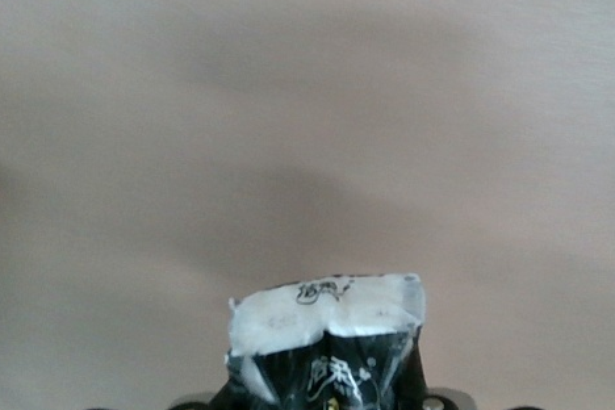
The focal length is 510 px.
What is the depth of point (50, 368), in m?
0.289
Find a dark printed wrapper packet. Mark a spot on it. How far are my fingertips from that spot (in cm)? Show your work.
Where the fingertips would meet: at (335, 364), depth: about 16.4 cm
Dark printed wrapper packet: at (319, 351), depth: about 11.9 cm
Ahead = object depth - fingertip depth = 11.9 - 16.4 = -4.5 cm
Right of the fingertips: about -0.1 cm
Down from the fingertips: about -1.9 cm
Total distance = sqrt(ahead^2 + right^2 + down^2) = sqrt((-4.5)^2 + (-0.1)^2 + (-1.9)^2) = 4.9 cm
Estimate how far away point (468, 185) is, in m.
0.226
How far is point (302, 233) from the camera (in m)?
0.244
